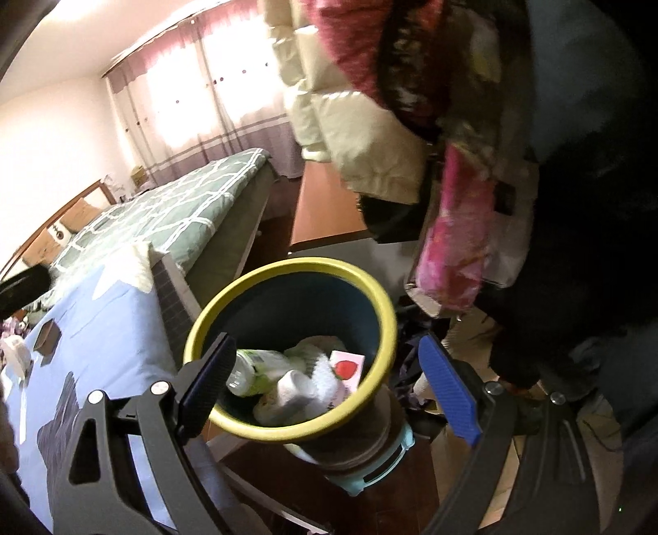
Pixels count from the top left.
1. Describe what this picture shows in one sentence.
A robot or hand-held gripper's view of a bedroom shows a yellow-rimmed bin with a few containers inside, a bed by a curtained window, and jackets and bags hanging on the right.
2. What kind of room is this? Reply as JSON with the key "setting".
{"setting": "bedroom"}
3. Tell me how far into the scene the point @ <255, 366> sits, measured from the camera.
Somewhere near 27.8 cm.
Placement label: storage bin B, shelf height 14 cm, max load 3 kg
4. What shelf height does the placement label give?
The label gives a shelf height of 14 cm.
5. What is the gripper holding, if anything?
Nothing in its grip
